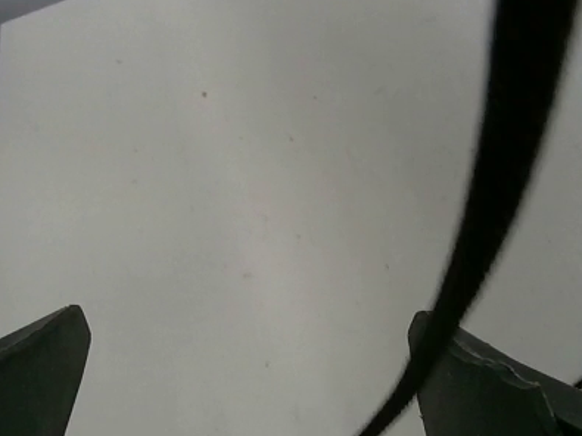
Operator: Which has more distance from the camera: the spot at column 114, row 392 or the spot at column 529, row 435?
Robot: Looking at the spot at column 529, row 435 and the spot at column 114, row 392, the one further back is the spot at column 114, row 392.
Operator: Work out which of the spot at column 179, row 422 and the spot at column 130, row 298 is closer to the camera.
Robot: Comparing how far the spot at column 179, row 422 and the spot at column 130, row 298 are from the camera, the nearer is the spot at column 179, row 422.
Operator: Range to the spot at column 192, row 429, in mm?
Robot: From the lens, the spot at column 192, row 429 is about 331 mm away.
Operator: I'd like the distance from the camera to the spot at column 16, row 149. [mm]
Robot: The depth at the spot at column 16, row 149 is 527 mm.
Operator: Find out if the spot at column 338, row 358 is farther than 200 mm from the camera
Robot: yep
